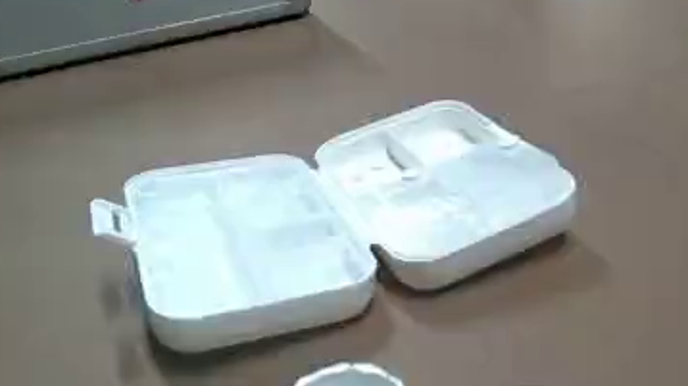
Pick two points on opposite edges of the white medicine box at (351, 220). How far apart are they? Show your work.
True size ≈ 15.4 cm
Edge pixels: (136, 272), (563, 170)
Apparent size = √((563 − 136)² + (272 − 170)²) = 439 px
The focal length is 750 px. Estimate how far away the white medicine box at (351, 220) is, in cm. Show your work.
Distance = focal length × true size / apparent size = 750 × 15.4 / 439 = 26.3 cm
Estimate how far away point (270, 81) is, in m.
0.461
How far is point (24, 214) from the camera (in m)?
0.335
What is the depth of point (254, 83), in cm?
46.0
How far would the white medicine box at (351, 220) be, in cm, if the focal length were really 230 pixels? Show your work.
Distance = focal length × true size / apparent size = 230 × 15.4 / 439 = 8.1 cm
